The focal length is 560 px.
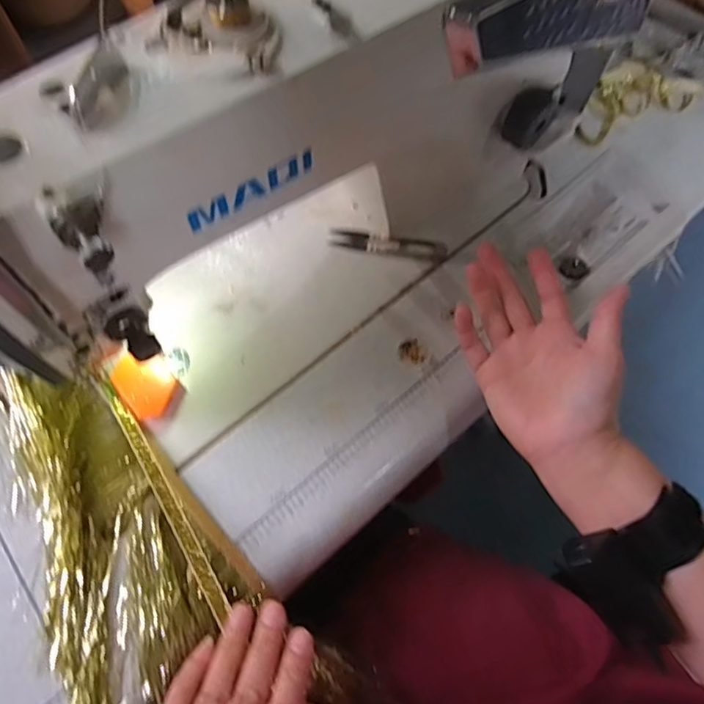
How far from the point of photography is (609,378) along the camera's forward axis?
35.9 centimetres

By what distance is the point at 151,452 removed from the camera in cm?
40.0

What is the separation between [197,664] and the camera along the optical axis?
0.313 meters

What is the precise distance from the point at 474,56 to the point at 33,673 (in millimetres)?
461

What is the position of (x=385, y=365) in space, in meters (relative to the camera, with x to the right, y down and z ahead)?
(0.026, 0.011, 0.443)

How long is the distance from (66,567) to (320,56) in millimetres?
345

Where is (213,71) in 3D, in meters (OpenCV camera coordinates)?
(-0.066, -0.134, 0.268)

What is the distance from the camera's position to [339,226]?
502mm

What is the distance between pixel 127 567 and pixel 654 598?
326 millimetres

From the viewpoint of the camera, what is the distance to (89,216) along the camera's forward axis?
242 millimetres

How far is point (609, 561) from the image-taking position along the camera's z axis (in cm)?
33.0

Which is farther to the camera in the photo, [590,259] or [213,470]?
[590,259]

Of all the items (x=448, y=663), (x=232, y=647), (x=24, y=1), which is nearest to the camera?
(x=232, y=647)

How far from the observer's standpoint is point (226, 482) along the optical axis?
399mm

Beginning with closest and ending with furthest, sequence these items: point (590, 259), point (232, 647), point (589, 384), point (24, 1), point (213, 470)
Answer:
point (232, 647)
point (589, 384)
point (213, 470)
point (590, 259)
point (24, 1)

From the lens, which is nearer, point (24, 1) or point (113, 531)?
point (113, 531)

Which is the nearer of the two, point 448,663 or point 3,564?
point 3,564

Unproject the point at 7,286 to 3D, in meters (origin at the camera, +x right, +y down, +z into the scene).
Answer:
(-0.141, -0.027, 0.230)

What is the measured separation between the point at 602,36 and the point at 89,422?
46.7 cm

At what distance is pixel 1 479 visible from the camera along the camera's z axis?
1.293 ft

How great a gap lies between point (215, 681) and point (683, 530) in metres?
0.287

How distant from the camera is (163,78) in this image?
0.265 metres

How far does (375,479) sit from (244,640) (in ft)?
0.466
